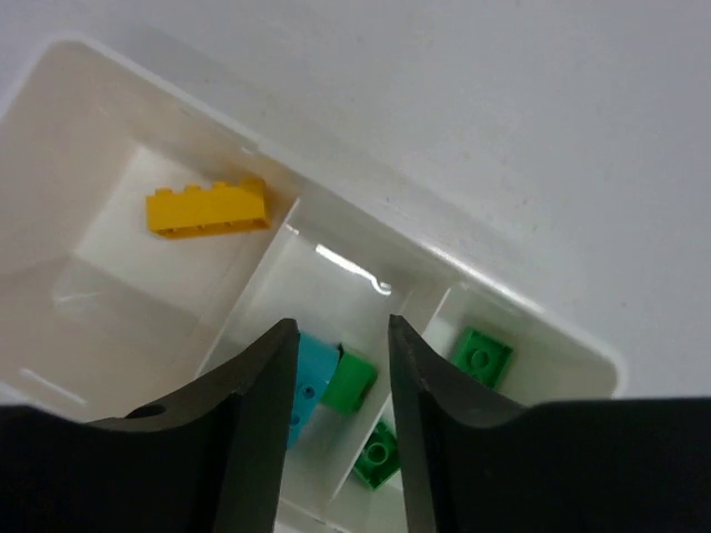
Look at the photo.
If a reach ended at the orange-yellow brick near x=196, y=211 instead of the small green brick near x=480, y=355, which way must the arm go to fix it, right or left? Right
If this photo were rotated a quarter turn anticlockwise, which part would the orange-yellow brick near x=196, y=211 end up in, bottom or top? Bottom
If the two vertical halves of the frame changed places, would the small green brick near x=480, y=355 be found to the right of the centre line? No
